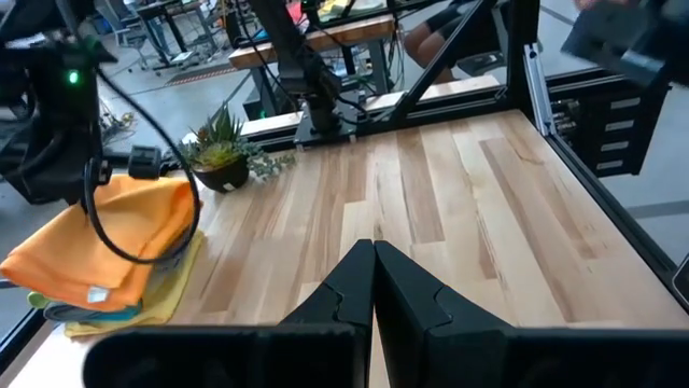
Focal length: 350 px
Q: Verify: point x=365, y=230 has smaller depth from the camera than point x=585, y=278.
A) No
B) Yes
A: A) No
Q: Determine whether the yellow towel at x=167, y=290 is located at a distance greater than 10 in from the camera.
A) No
B) Yes
A: B) Yes
Q: Work out how far point x=512, y=276 is from the camera's viewpoint.
A) 14.7 in
B) 40.5 in
C) 24.4 in
A: A) 14.7 in
